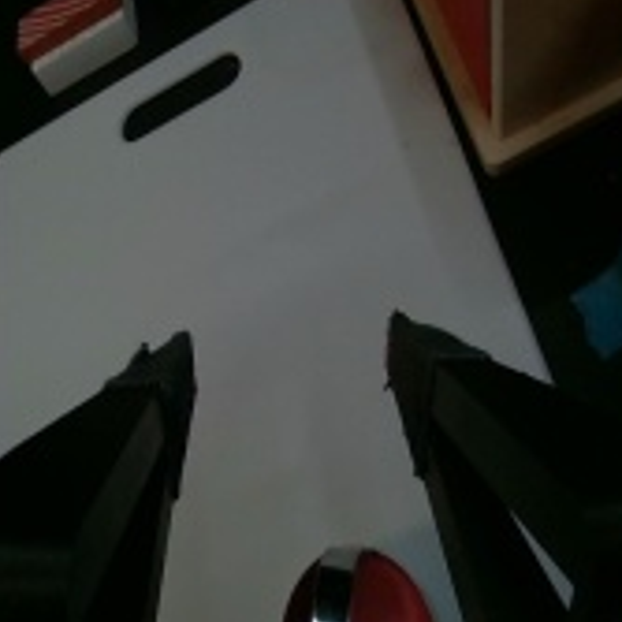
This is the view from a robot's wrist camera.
**Question:** From this vantage point, how far off is the white plastic cutting board at (232, 225)? Reply in plain English.
**Answer:** 31.1 cm, roughly.

**Question:** Between pixel (162, 20) and pixel (225, 180), what's closest to the camera? Reply in plain English.
**Answer:** The nearer one is pixel (225, 180).

**Question:** In this picture, how far from the camera is pixel (407, 616)? Reply in plain English.
**Answer:** Roughly 20.0 cm from the viewpoint.

**Question:** So how far away from us is pixel (214, 594) in this picture? Reply in plain English.
**Answer:** Pixel (214, 594) sits about 24.9 cm away.

**Question:** How far back from the lens is pixel (147, 419)? Reply in plain English.
**Answer:** It's about 10.3 cm away.

**Question:** How far does pixel (348, 184) lie from the point of view of this shot? Reply in plain English.
**Answer:** Depth: 29.9 cm.

**Question:** Along the viewing direction, how far away is pixel (184, 314)? Reply in plain English.
**Answer:** I'd say 30.1 cm.

